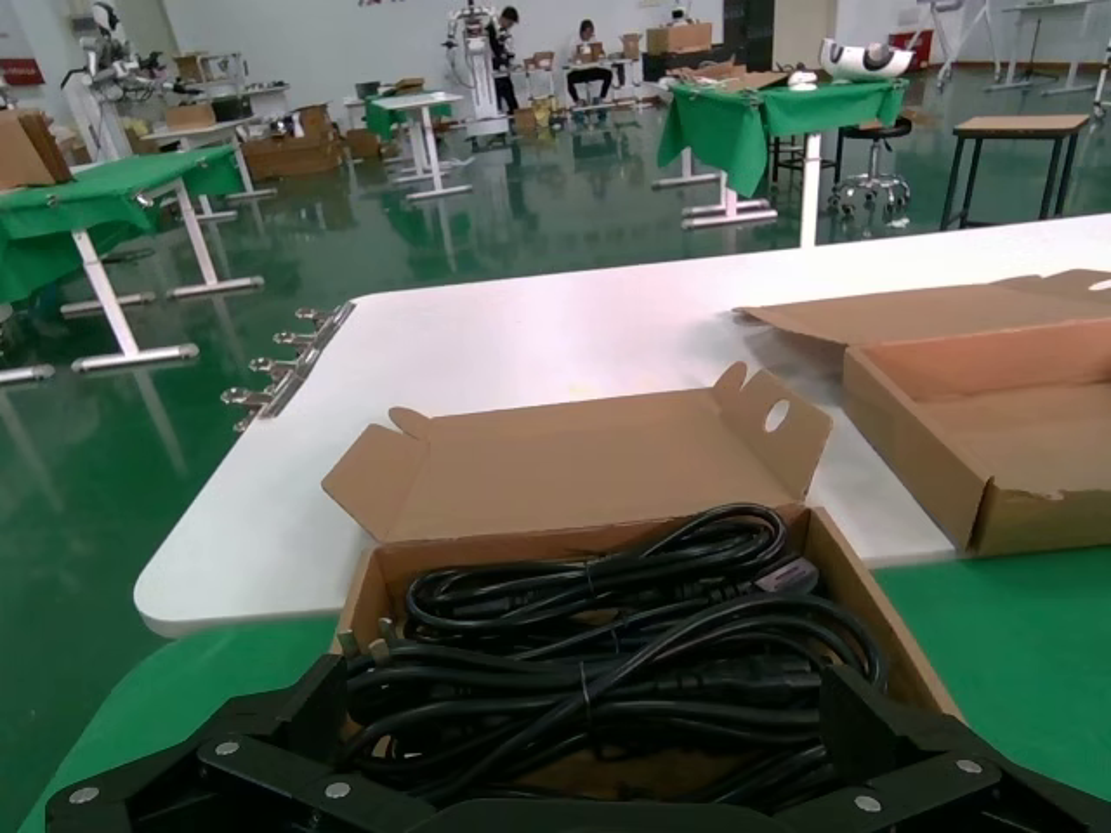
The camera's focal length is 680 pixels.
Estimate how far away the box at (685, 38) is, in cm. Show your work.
Real size ≈ 43.5 cm
Opposite edges: (649, 41), (711, 36)
Apparent size = √((711 − 649)² + (41 − 36)²) = 62 px
Depth = focal length × real size / apparent size = 680 × 43.5 / 62 = 477.1 cm
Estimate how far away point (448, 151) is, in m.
6.328
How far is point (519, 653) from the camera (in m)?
0.316
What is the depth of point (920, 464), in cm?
42.0
